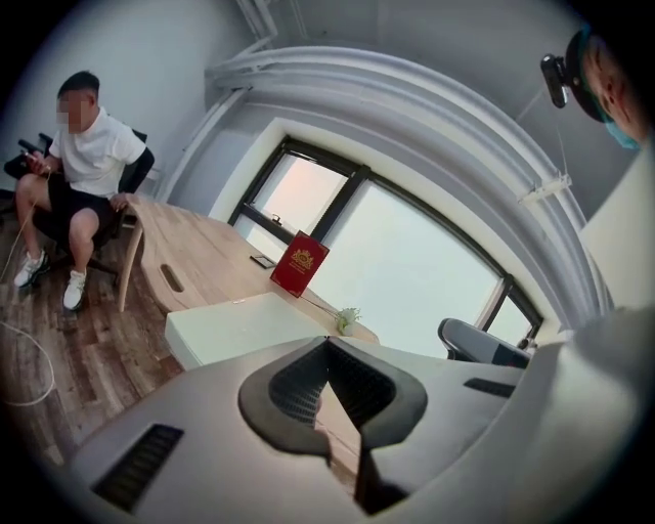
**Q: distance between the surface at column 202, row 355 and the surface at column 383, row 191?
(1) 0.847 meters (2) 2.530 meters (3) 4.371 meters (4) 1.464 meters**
(4)

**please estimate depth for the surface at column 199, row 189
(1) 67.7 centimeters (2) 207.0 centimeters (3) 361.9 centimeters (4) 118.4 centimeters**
(4)

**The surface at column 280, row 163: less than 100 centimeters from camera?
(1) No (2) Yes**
(1)

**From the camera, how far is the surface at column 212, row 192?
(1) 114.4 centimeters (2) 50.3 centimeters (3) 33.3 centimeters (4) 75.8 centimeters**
(1)

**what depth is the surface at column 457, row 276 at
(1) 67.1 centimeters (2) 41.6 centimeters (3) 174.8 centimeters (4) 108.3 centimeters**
(4)

